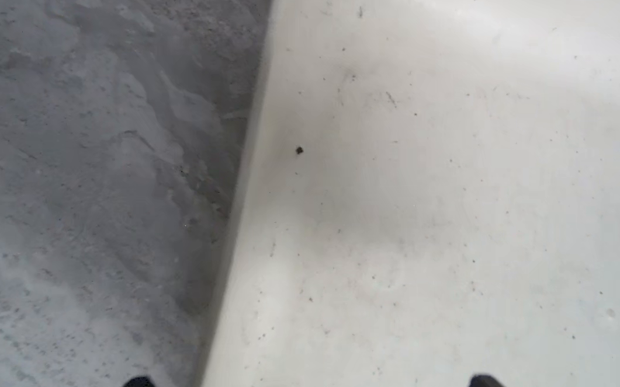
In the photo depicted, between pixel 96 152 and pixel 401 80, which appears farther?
pixel 401 80

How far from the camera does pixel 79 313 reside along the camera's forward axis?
0.147 metres

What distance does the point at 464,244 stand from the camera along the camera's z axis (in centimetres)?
17.5

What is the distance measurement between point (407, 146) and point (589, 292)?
0.353 ft

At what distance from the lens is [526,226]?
7.08 inches

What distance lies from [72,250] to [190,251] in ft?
0.139

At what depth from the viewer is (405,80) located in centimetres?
17.5

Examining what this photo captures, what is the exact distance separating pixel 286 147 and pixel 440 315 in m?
0.095

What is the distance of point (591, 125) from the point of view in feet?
0.622

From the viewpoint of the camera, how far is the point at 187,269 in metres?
0.155

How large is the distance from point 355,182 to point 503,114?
0.257 feet

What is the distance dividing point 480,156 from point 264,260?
0.351 ft

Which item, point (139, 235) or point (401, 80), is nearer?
point (139, 235)

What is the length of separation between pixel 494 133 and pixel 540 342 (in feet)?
0.297

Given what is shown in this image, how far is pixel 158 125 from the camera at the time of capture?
15.7cm

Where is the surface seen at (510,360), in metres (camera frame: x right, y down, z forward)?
(0.088, 0.069, 0.175)

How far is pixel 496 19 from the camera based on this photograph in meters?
0.184

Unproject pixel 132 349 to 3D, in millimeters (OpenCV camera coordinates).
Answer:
(-66, 54, 150)

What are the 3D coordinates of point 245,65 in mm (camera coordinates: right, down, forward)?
(-27, -51, 164)

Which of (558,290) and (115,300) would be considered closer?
(115,300)

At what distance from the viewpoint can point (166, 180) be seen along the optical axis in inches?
6.13
